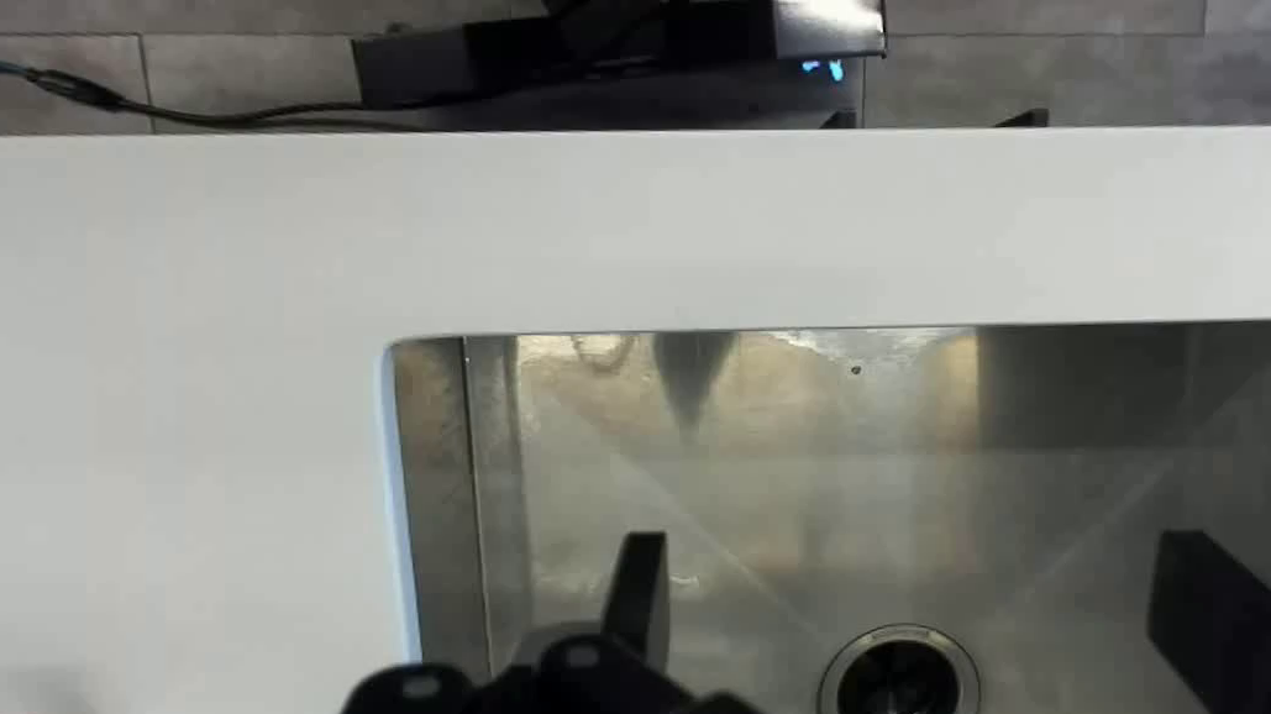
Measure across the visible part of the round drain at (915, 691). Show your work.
Actual size ≈ 11.5 cm
Edges: (818, 709), (977, 680)
Apparent size = √((977 - 818)² + (709 - 680)²) = 162 px
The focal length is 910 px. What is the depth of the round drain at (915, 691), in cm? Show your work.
Distance = focal length · actual size / apparent size = 910 · 11.5 / 162 = 64.6 cm
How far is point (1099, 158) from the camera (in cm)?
39.3
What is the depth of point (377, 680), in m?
0.11
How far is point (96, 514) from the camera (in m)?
0.40
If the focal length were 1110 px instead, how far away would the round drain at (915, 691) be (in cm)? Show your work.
Distance = focal length · actual size / apparent size = 1110 · 11.5 / 162 = 78.8 cm
